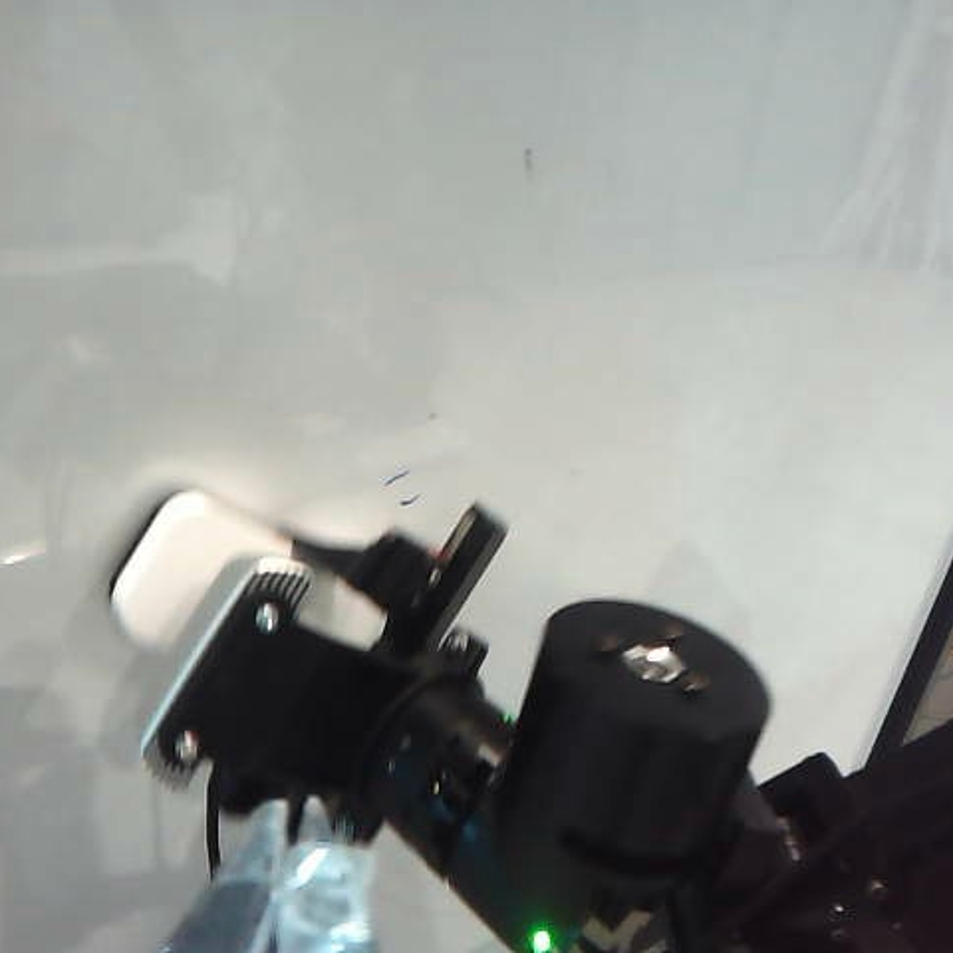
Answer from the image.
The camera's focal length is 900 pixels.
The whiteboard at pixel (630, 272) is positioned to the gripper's right.
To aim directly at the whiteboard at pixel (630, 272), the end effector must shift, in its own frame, down.
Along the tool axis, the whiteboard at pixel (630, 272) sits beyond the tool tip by 0.37 m.
